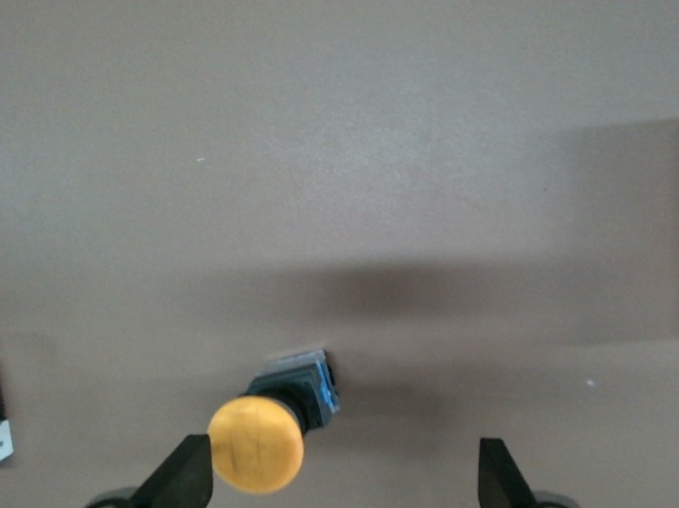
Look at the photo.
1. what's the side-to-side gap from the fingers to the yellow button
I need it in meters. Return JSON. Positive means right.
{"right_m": -0.036}
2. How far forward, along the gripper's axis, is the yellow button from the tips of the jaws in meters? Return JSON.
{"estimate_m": 0.007}
